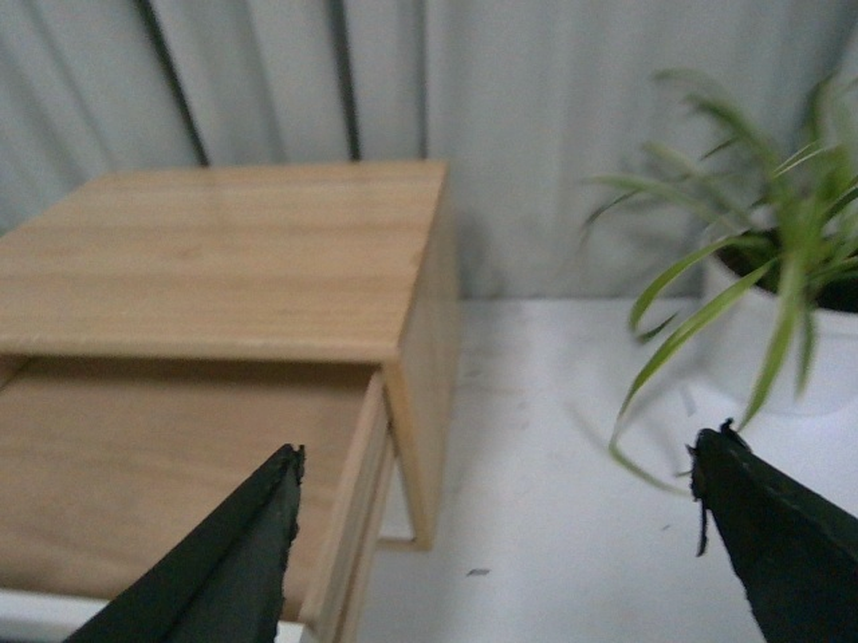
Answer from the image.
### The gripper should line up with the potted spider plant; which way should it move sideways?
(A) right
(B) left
A

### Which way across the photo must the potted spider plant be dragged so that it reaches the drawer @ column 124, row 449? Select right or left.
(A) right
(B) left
B

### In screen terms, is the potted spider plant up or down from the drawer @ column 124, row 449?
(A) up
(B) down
A

